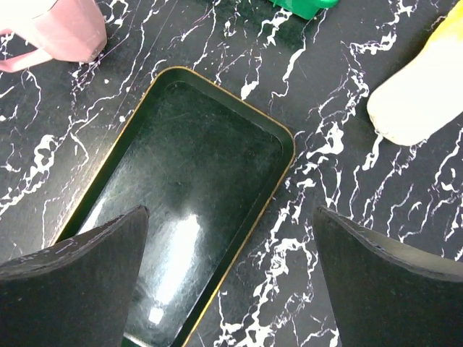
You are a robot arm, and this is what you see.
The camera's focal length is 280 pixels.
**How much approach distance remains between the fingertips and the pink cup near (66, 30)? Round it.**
0.18 m

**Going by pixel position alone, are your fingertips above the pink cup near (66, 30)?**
no

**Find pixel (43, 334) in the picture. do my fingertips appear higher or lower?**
higher

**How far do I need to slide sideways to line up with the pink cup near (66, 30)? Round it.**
left: 0.15 m

